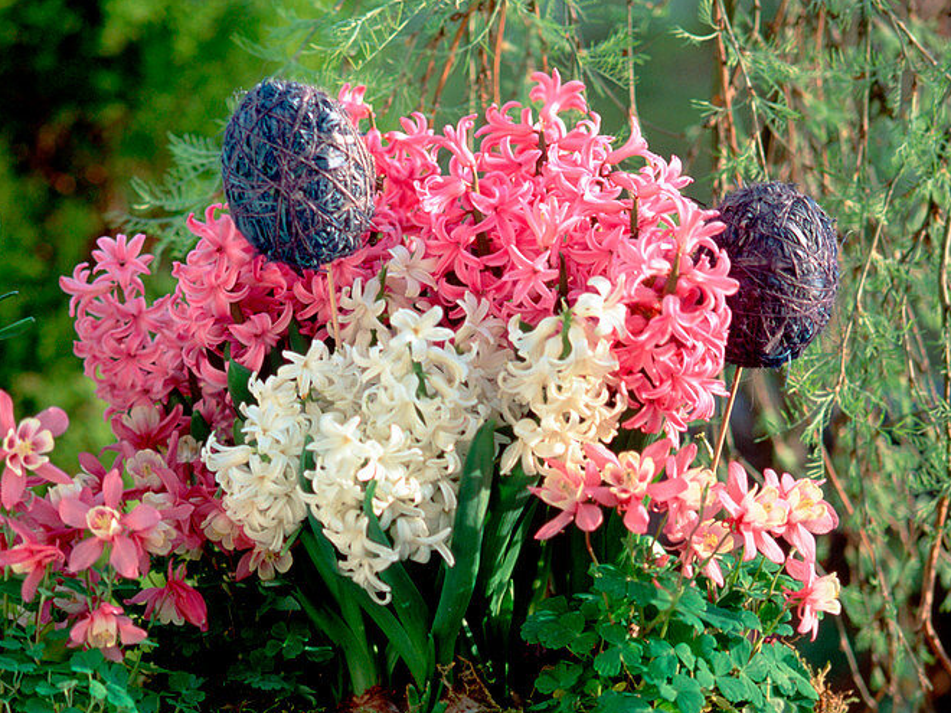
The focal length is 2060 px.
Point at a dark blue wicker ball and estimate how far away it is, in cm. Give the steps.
Pixel: (296, 176)
Edge pixels: (267, 81), (326, 262)
Size in pixels = √((326 - 267)² + (262 - 81)²) = 190 px
Real size ≈ 9.3 cm
Depth = focal length × real size / size in pixels = 2060 × 9.3 / 190 = 100.8 cm
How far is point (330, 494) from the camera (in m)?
0.998
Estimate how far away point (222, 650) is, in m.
1.154
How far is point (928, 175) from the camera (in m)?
1.370
